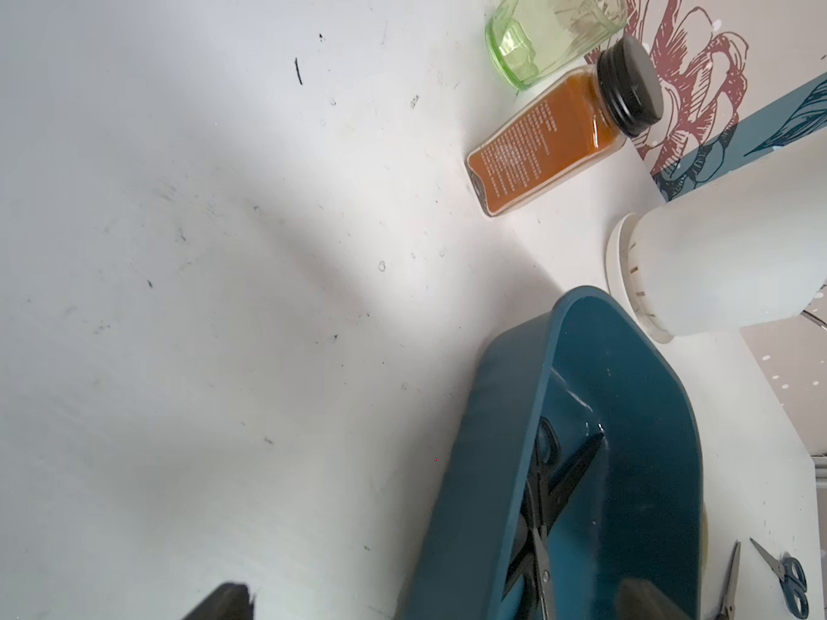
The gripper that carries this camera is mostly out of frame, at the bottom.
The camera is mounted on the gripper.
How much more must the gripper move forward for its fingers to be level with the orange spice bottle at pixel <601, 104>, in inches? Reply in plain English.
Along the gripper's pointing direction, the orange spice bottle at pixel <601, 104> lies ahead of the fingertips by 7.1 inches.
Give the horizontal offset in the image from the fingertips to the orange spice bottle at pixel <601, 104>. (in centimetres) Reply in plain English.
Taken left-right from the claw, the orange spice bottle at pixel <601, 104> is located 8.4 centimetres right.
